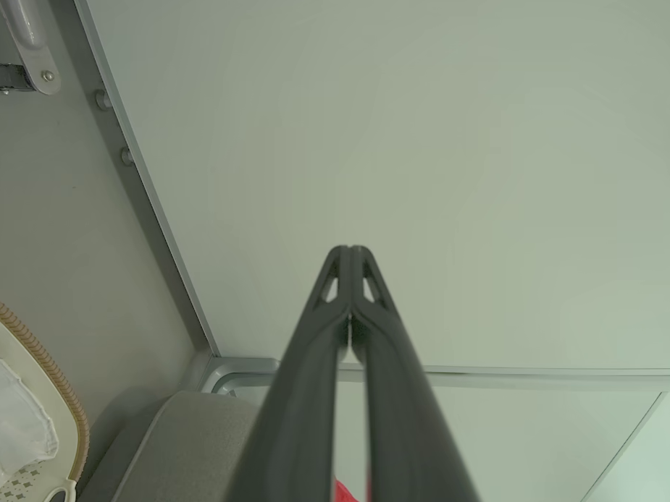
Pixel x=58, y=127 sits 540 millimeters from the camera.
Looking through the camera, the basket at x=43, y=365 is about 374 millimeters away.
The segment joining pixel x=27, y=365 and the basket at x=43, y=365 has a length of 15 millimeters.
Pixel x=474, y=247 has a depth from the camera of 639 millimeters.
